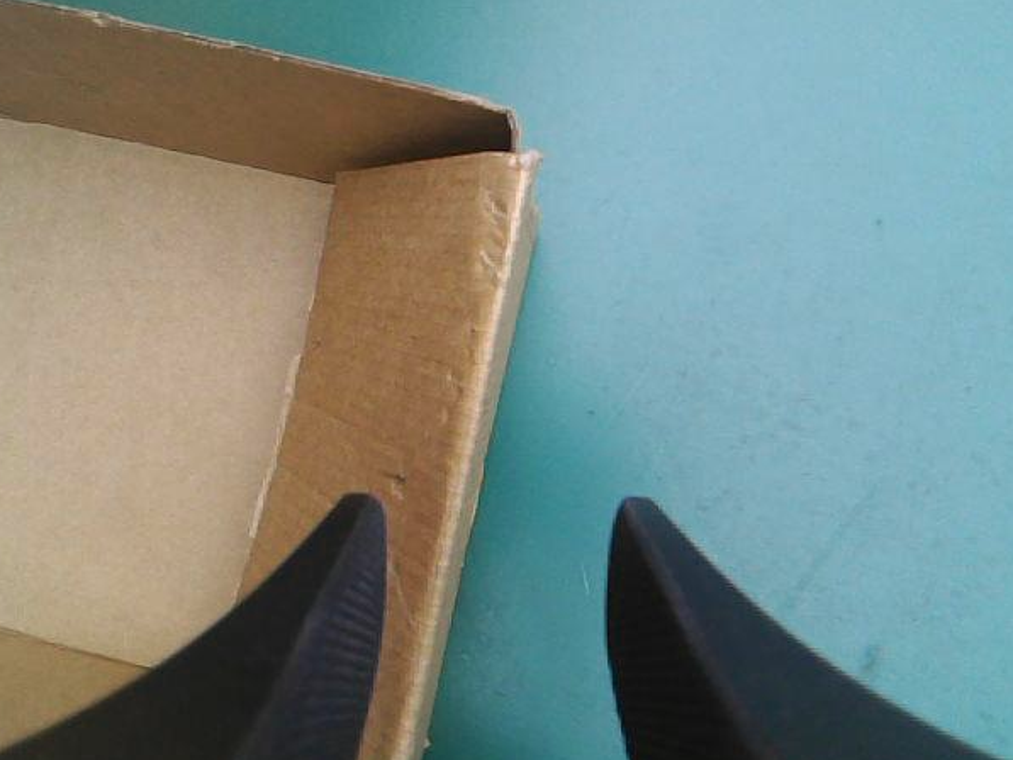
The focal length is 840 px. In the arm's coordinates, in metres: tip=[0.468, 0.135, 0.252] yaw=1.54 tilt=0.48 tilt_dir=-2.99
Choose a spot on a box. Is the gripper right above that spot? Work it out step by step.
Box: pixel (238, 263)
Spot straight below the gripper: (534, 480)
Offset right in the image: about -0.106 m
Offset up in the image: about 0.074 m
Image right, in the arm's axes = (cos(yaw), sin(yaw)) = (cos(1.54), sin(1.54)) = (0.031, 1.000)
Image up, in the arm's axes = (-sin(yaw), cos(yaw)) = (-1.000, 0.031)
Move = offset right * image right + offset up * image up = -0.106 * (0.031, 1.000) + 0.074 * (-1.000, 0.031) = (-0.077, -0.104) m
Goal = tip + move = (0.468, 0.135) + (-0.077, -0.104) = (0.391, 0.031) m
Length of the move = sqrt((-0.077)^2 + (-0.104)^2) = 0.129 m
Lined up (within 0.02 m)? 0.129 >= 0.02, so no
